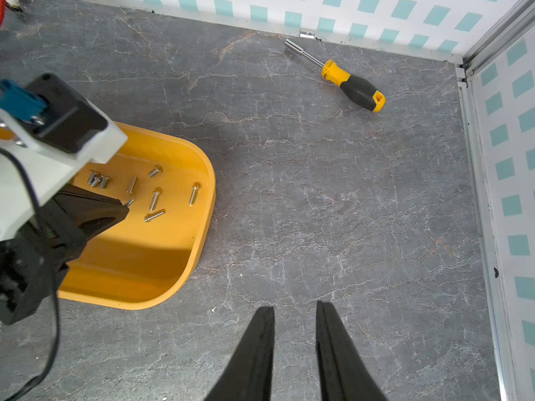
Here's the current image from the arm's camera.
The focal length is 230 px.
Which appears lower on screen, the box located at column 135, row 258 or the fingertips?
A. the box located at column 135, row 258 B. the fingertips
B.

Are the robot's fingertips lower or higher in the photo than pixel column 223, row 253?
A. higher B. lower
B.

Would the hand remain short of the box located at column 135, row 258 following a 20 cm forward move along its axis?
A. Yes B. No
B.

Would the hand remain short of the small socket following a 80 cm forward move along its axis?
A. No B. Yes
A.

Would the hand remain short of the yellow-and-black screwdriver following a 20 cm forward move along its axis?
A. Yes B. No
A.

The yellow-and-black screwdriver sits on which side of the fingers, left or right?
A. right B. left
A.

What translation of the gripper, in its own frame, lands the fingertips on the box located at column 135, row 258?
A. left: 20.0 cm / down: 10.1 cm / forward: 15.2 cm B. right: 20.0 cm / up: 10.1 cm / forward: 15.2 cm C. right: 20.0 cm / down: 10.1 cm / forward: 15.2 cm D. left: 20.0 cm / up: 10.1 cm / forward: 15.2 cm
A.

